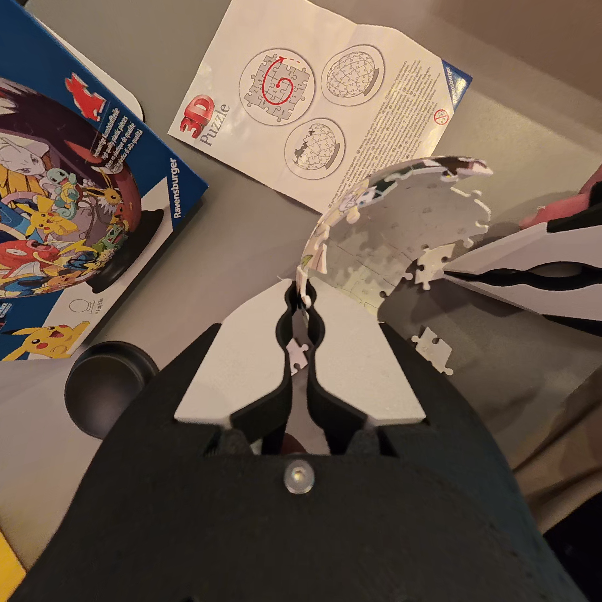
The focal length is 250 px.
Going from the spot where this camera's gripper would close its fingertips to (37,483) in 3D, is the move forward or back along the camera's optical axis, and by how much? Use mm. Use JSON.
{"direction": "forward", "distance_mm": 95}

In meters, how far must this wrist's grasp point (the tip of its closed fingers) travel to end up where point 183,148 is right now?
0.178

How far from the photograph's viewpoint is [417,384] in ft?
0.234

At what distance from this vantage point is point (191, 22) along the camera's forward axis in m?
0.217

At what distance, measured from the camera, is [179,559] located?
3.9cm

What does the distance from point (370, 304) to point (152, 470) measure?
0.178 metres

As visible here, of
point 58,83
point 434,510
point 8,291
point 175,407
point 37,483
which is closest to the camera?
point 434,510

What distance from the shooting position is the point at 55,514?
0.237 meters

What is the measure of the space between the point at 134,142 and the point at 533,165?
0.287 metres

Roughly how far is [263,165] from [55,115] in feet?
0.427

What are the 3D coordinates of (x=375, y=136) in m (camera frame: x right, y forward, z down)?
(0.061, 0.207, -0.135)

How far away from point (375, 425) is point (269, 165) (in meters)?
0.216

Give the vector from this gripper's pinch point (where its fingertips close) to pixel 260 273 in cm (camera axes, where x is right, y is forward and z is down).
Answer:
(-3.5, 7.5, -1.3)

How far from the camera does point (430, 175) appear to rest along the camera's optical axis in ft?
0.420

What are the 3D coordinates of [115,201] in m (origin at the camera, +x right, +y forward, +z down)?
(-0.120, 0.164, -0.064)

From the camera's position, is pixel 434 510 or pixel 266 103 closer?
pixel 434 510

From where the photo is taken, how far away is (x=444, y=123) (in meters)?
0.204

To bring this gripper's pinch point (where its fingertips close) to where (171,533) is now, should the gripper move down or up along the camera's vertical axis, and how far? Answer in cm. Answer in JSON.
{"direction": "down", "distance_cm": 4.9}

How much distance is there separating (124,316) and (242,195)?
152 millimetres

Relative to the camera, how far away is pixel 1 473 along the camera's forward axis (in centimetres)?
24.0

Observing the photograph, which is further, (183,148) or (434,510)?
(183,148)

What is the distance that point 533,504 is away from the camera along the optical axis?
0.224m

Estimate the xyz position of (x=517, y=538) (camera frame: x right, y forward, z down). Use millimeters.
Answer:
(38, 44, 42)

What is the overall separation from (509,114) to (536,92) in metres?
0.025

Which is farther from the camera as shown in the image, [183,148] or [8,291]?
[183,148]

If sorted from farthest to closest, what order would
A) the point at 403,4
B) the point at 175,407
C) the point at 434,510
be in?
the point at 403,4, the point at 175,407, the point at 434,510

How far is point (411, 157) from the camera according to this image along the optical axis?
0.207m
